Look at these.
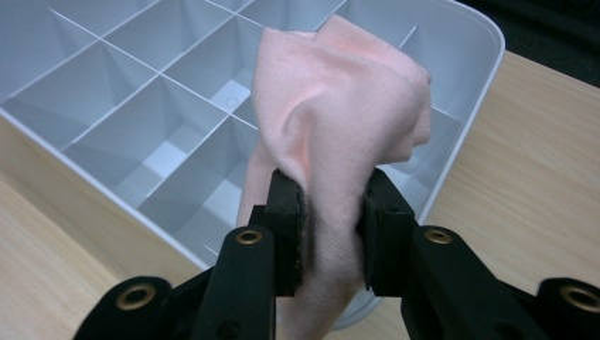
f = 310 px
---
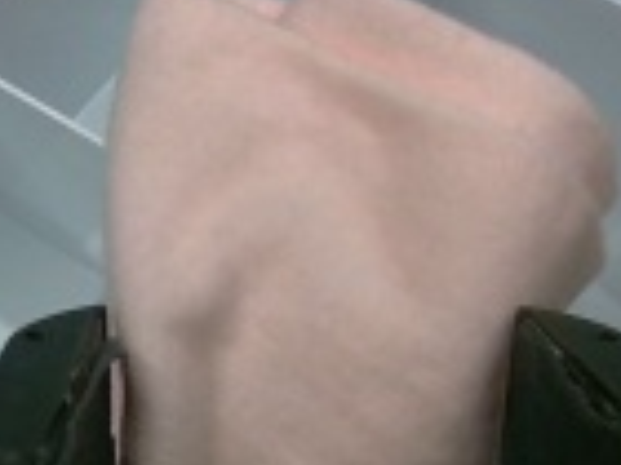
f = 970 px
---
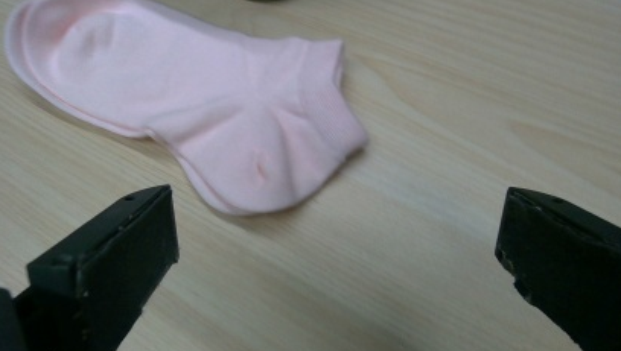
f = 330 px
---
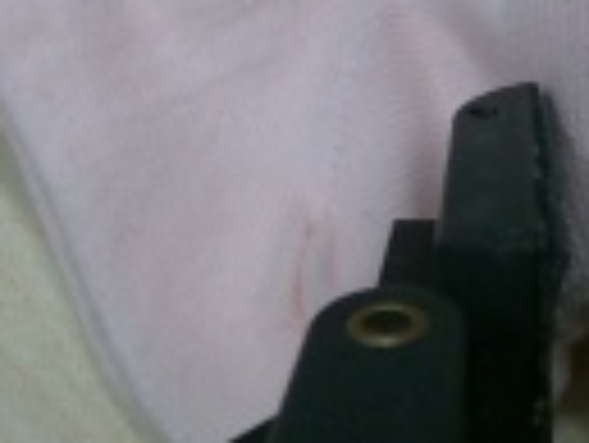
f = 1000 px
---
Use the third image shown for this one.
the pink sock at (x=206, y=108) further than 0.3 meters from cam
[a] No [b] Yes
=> [a]
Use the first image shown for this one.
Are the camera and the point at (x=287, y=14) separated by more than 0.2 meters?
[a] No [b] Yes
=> [b]
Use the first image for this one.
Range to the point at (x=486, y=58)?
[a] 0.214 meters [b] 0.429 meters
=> [a]
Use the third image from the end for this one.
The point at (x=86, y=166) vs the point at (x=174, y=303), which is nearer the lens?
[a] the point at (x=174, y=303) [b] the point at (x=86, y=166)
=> [a]
